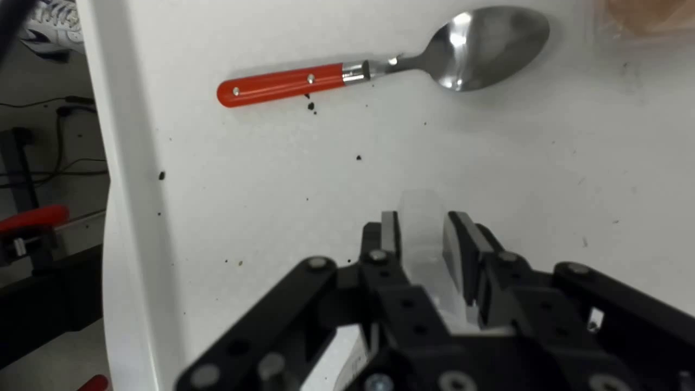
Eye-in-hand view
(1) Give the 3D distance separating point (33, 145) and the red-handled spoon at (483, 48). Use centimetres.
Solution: 141.0
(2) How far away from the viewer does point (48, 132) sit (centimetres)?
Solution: 116.8
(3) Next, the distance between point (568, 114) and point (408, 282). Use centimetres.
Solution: 16.2
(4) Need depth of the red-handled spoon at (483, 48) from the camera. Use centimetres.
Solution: 21.1
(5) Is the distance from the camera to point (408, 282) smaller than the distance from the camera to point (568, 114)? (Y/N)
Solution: Y.
